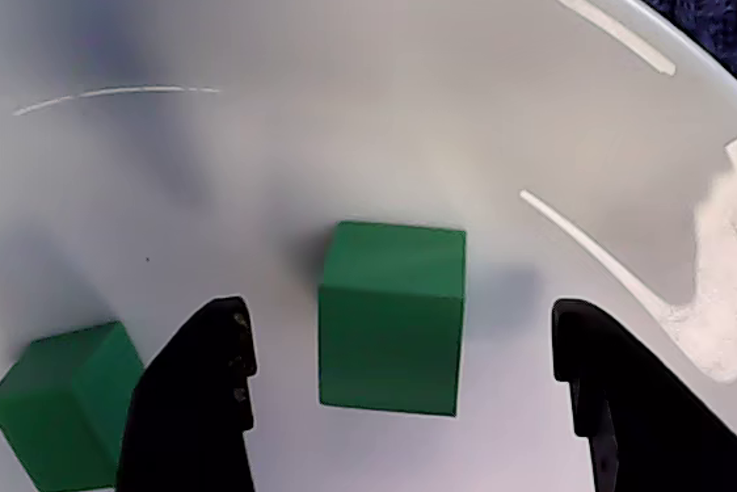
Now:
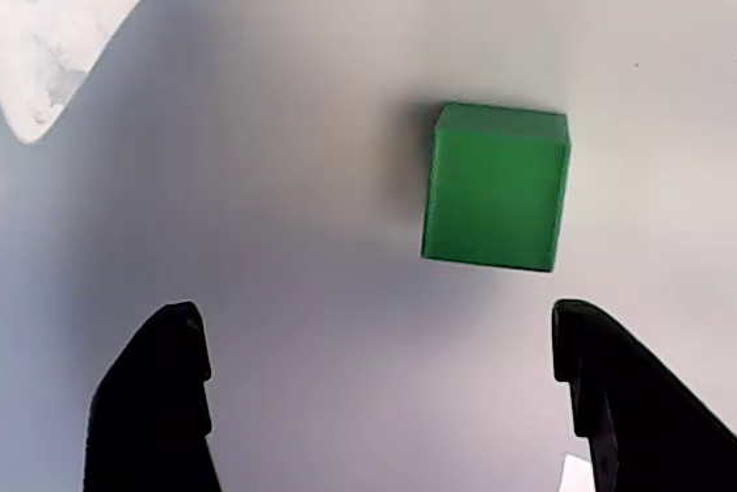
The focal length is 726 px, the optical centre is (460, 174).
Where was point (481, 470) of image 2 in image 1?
out of view
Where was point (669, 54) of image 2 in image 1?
[156, 222]
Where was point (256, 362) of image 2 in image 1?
out of view
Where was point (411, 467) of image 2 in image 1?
out of view
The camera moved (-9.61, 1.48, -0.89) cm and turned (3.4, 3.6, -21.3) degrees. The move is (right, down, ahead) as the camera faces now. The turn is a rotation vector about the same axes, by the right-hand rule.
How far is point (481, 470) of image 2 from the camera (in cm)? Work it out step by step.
In image 1: out of view, so can't triangulate
Estimated depth ≈ 14.9 cm
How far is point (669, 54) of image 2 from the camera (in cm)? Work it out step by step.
In image 1: (156, 222)
Lens distortion: too large to triangulate
Estimated depth ≈ 11.9 cm
